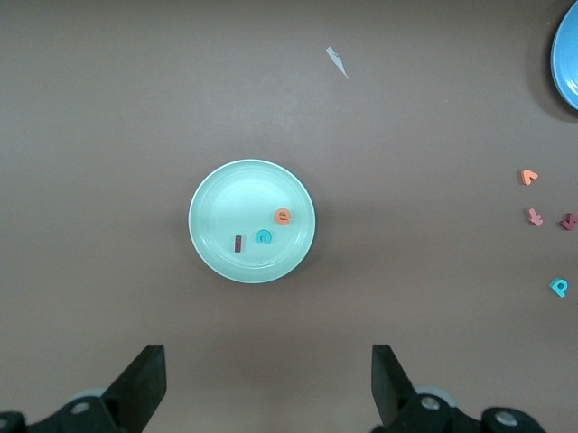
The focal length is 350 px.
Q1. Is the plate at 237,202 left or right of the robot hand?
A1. left

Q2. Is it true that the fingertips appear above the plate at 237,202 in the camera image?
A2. no

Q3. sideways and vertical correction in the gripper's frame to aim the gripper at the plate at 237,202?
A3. left: 0.077 meters and up: 0.056 meters

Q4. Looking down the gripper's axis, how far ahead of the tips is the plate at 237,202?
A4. 0.405 meters

